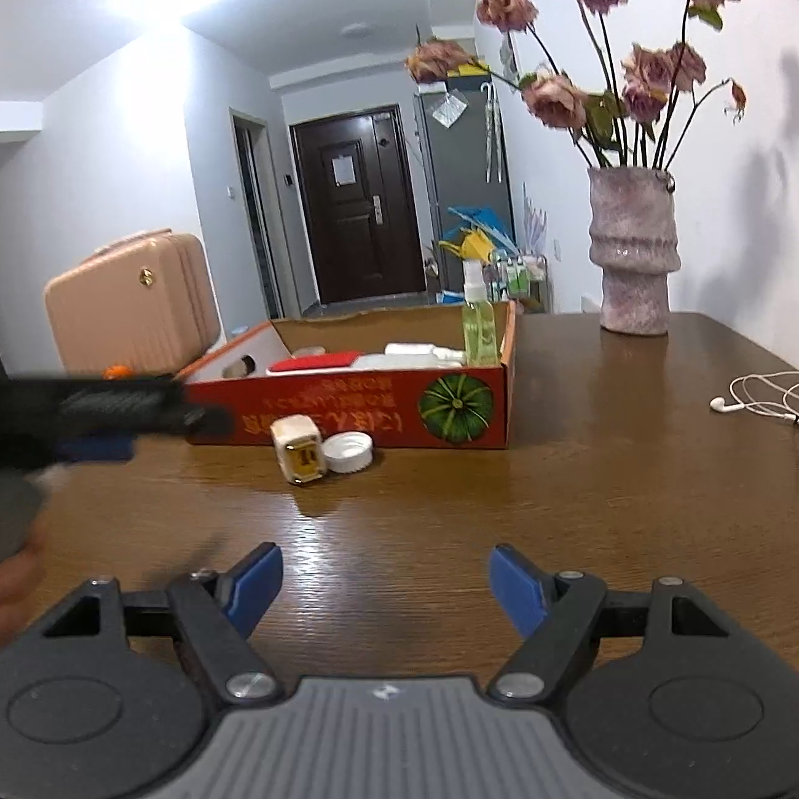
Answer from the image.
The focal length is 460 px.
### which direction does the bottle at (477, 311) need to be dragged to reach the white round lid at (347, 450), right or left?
left

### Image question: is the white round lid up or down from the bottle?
down

